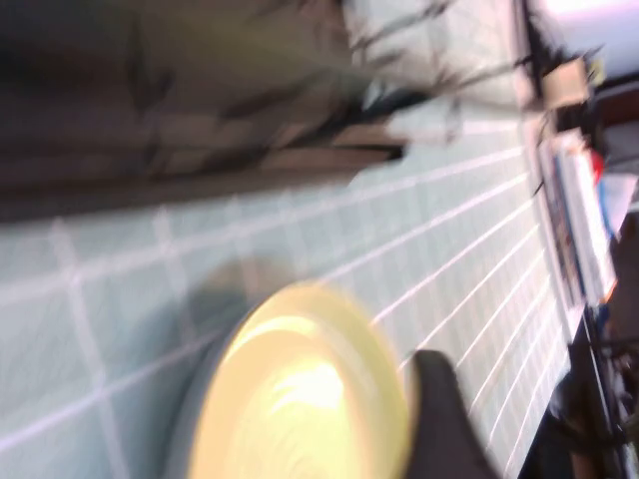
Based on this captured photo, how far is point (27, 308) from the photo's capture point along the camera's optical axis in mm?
186

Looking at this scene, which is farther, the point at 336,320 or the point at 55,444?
the point at 336,320

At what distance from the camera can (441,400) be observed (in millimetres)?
93

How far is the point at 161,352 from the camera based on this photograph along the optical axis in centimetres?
22.9

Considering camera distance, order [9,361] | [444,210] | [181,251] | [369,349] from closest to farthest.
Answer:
1. [9,361]
2. [181,251]
3. [369,349]
4. [444,210]

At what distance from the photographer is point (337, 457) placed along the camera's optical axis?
1.032ft

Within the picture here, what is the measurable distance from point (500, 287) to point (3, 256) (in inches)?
24.12

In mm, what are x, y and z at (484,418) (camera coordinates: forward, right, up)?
(547, 146, -156)

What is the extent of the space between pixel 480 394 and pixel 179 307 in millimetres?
385

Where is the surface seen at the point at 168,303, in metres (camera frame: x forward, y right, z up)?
(0.238, -0.060, -0.023)

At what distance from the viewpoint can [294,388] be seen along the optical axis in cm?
29.6

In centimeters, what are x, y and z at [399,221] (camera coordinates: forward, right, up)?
(48.0, 6.2, 1.9)

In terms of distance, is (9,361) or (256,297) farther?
(256,297)

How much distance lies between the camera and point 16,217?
7.19 inches

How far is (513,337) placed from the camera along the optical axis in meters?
0.71

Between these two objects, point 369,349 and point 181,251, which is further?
point 369,349

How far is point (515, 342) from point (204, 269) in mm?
540

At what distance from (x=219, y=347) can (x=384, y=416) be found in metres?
0.14

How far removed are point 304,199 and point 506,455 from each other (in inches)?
14.42

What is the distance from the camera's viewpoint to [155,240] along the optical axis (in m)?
0.24

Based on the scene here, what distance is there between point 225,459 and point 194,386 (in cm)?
3.4

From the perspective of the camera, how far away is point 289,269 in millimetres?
320

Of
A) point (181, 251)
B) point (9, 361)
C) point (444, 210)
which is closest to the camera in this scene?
point (9, 361)
